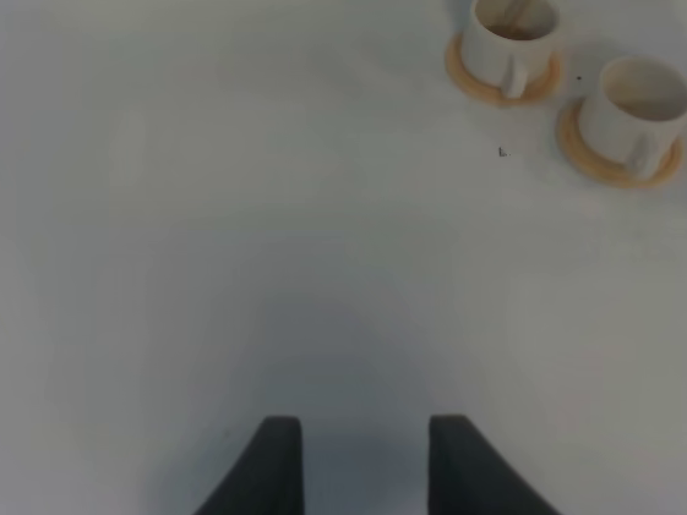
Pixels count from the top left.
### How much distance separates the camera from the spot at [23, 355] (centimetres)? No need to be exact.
36 centimetres

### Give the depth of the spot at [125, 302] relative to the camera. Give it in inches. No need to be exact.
15 inches

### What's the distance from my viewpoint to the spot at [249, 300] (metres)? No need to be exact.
0.39 metres

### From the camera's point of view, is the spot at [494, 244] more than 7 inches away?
yep

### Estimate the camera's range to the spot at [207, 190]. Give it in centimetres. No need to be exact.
43 centimetres

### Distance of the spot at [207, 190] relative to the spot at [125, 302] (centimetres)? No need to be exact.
8 centimetres

